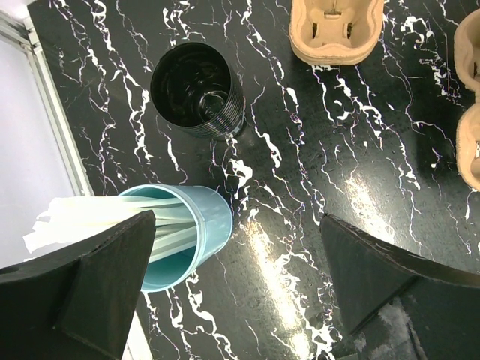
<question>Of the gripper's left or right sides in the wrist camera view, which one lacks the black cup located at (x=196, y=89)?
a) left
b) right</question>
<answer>b)</answer>
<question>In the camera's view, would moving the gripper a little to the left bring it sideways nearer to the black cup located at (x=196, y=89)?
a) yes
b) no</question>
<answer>a)</answer>
